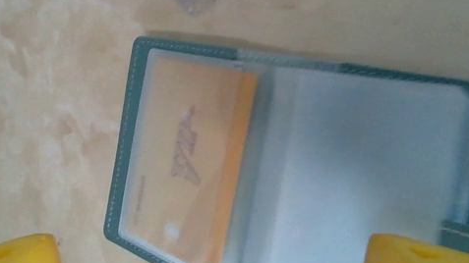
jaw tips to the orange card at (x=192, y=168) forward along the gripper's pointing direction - 0.07 m.
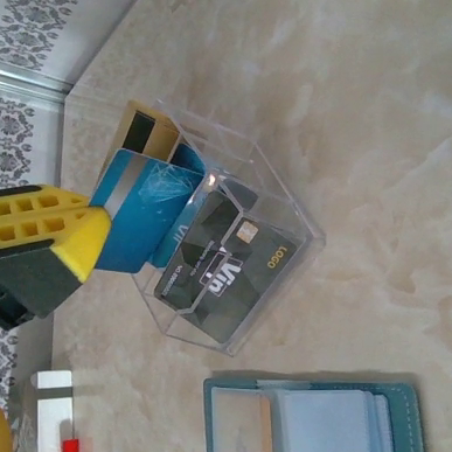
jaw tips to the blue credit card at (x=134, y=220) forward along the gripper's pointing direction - 0.18 m.
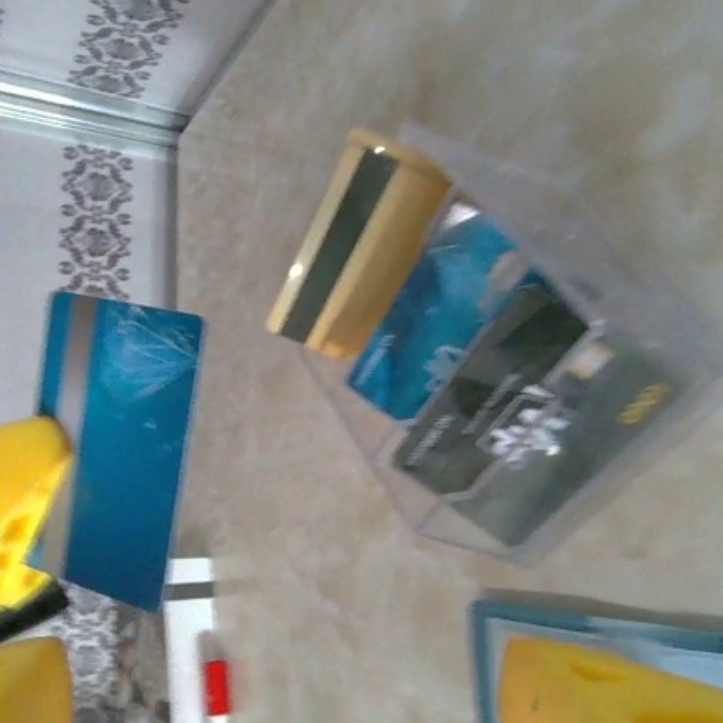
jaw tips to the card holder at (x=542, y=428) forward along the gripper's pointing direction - 0.13 m.
